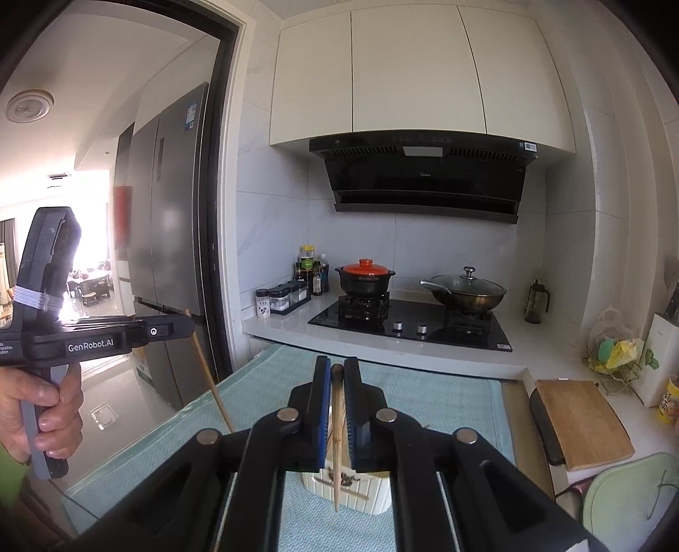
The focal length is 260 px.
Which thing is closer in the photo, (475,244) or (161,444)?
(161,444)

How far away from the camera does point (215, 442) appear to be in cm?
6.0

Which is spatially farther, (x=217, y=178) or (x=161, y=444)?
(x=217, y=178)

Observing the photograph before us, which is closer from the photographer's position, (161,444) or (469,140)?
(161,444)

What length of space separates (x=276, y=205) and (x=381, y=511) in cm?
115.5

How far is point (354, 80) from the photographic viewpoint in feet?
2.538

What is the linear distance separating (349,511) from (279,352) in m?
0.605

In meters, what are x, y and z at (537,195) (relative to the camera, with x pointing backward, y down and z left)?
(-0.915, -0.481, -0.983)

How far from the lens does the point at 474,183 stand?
91.0 centimetres

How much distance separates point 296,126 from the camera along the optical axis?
0.917 metres

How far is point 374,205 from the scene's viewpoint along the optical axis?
116.4cm

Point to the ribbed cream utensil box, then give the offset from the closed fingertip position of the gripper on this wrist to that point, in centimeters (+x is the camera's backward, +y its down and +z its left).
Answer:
(361, 495), offset (-17.5, 26.5, -3.8)

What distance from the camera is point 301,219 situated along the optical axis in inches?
52.32

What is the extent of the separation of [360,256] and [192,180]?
2.945 feet

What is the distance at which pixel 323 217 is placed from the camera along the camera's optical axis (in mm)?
1375

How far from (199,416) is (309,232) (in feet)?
3.678

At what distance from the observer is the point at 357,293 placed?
1052mm

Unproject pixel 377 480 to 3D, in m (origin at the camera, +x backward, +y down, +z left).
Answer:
(-0.280, 0.248, -0.056)
